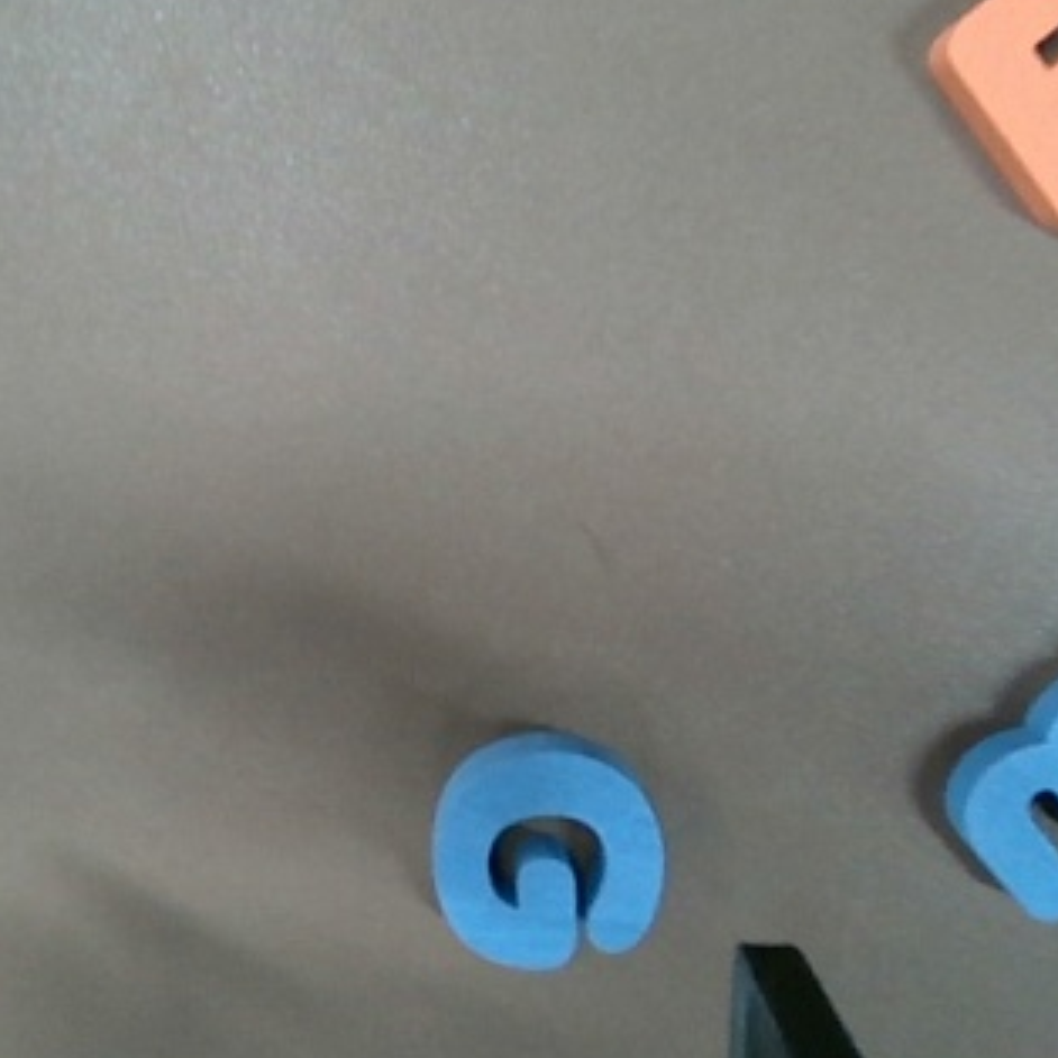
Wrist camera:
Suppose a robot must pull the orange letter seen at (1032, 109), not push it, so it ends up further off-centre in the image. Which side of the orange letter seen at (1032, 109) should the gripper hold, right or left?

right

Which direction, right or left from the camera's perspective, does the orange letter seen at (1032, 109) travel if someone pushes it directly toward the blue foam letter seen at (523, 780)?

left

